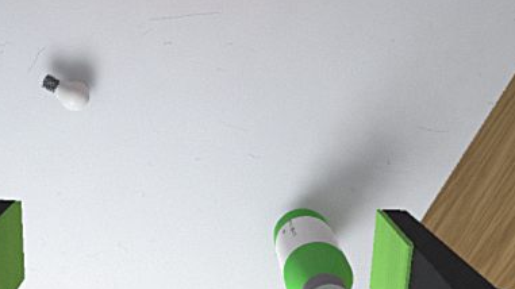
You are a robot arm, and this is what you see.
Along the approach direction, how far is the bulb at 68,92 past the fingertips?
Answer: Roughly 24.6 centimeters
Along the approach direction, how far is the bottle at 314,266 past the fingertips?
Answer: Roughly 18.7 centimeters
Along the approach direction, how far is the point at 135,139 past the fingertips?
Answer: Roughly 26.7 centimeters
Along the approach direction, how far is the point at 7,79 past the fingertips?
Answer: Roughly 26.9 centimeters
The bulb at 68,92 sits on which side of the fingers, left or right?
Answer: Left
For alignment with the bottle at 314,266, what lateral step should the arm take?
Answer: 7.5 centimeters right
